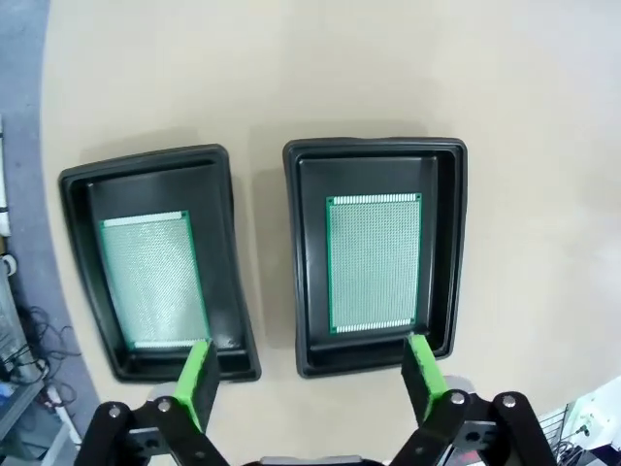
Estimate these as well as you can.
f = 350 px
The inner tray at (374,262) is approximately 7.9 centimetres in width.
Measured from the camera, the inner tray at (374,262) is 28.8 centimetres away.
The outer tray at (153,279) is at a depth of 27.0 centimetres.
